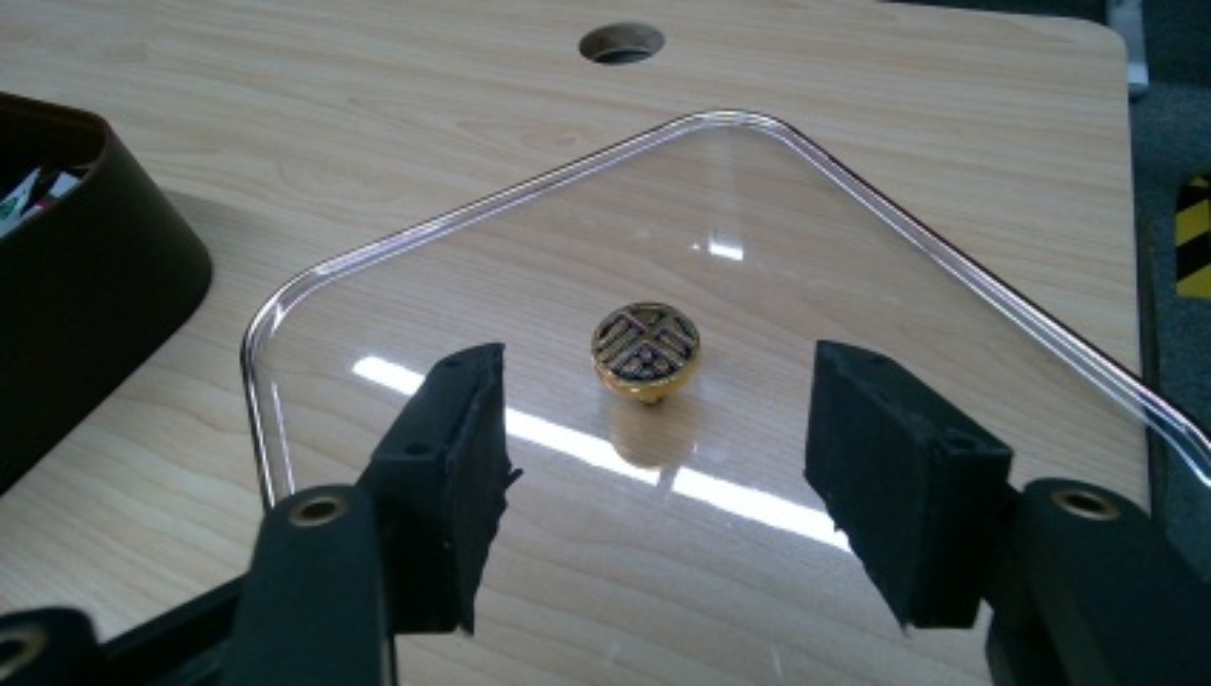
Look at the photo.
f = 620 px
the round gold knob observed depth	18.6 centimeters.
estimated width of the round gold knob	3.2 centimeters.
